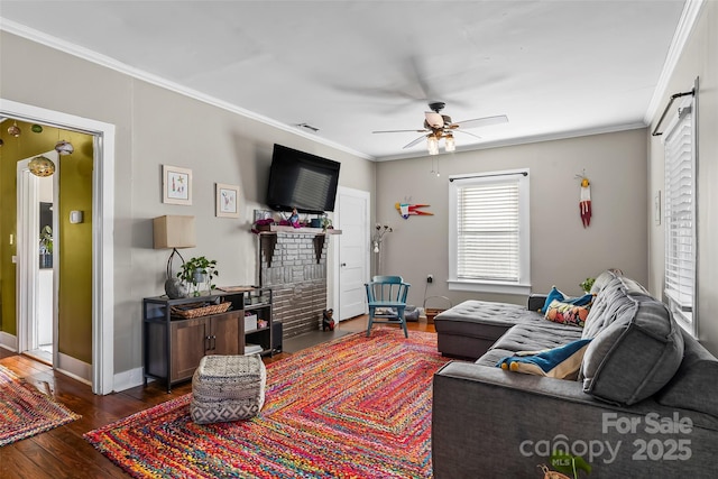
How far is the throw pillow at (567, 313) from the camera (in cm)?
362.1
